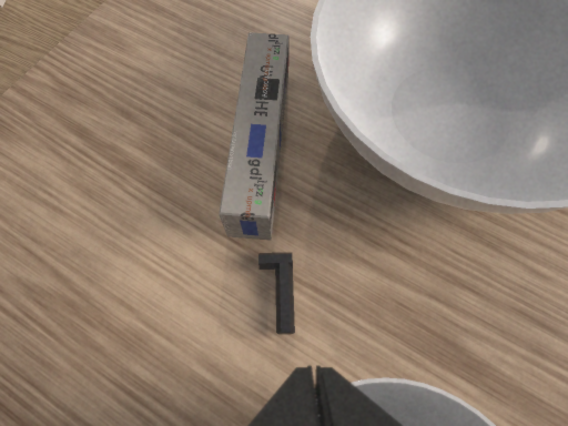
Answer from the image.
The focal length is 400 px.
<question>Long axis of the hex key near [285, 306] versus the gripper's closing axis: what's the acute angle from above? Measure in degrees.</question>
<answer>89°</answer>
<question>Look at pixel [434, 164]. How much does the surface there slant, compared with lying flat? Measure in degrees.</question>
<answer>10°</answer>
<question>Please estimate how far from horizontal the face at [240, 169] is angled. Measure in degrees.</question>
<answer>0°</answer>
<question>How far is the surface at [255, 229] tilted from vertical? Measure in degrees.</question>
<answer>0°</answer>
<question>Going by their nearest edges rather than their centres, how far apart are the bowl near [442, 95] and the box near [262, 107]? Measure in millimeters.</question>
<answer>20 mm</answer>
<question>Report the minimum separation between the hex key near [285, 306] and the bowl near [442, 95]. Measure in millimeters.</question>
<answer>60 mm</answer>
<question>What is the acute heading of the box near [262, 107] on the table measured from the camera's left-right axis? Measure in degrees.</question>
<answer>85°</answer>
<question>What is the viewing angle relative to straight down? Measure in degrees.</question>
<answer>23°</answer>
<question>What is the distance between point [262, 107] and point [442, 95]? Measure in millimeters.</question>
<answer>118 mm</answer>
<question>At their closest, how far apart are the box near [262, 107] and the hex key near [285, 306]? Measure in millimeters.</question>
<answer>8 mm</answer>
